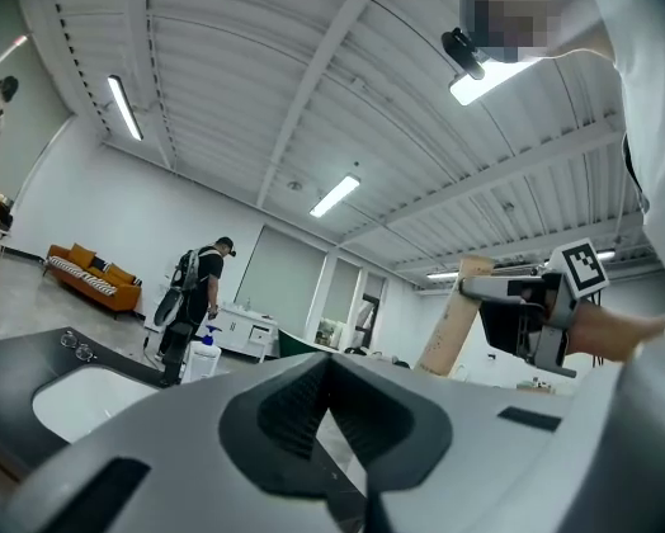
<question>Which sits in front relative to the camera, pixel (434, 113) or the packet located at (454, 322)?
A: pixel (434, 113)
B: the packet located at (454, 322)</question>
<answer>B: the packet located at (454, 322)</answer>
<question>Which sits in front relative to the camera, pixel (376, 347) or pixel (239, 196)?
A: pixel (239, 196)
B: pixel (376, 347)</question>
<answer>A: pixel (239, 196)</answer>
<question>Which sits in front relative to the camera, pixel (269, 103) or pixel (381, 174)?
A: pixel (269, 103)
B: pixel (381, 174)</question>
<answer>A: pixel (269, 103)</answer>
